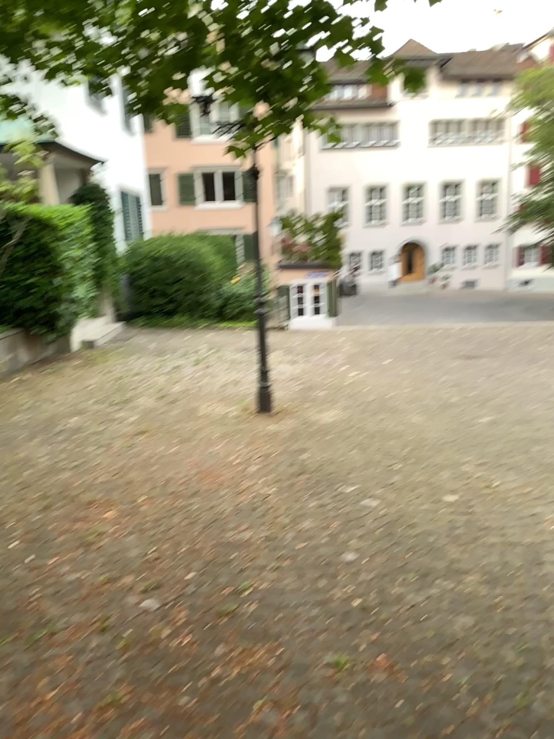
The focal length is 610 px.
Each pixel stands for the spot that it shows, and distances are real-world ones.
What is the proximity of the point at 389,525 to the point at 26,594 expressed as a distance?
2.02 metres

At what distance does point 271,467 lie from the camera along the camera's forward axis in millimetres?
4812

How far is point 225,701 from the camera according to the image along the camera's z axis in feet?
7.19

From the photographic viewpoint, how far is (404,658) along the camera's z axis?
7.91 ft

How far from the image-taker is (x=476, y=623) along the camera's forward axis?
263 cm

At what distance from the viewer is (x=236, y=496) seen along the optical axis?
421 cm

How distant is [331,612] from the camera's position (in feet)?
9.05

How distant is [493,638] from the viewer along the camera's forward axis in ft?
8.28

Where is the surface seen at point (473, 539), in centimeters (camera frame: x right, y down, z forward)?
(110, 97, 346)

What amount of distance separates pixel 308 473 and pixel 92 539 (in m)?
1.72

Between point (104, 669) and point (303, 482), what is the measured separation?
2.28 meters

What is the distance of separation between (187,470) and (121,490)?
0.59 m

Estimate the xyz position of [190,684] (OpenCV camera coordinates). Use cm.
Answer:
(-33, 118, 229)

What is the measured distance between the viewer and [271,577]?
3.09 metres

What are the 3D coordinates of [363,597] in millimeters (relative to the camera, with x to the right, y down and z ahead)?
(399, 1075, 2871)

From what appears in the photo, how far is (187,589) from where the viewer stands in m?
2.99

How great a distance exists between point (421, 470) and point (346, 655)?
2.38 meters
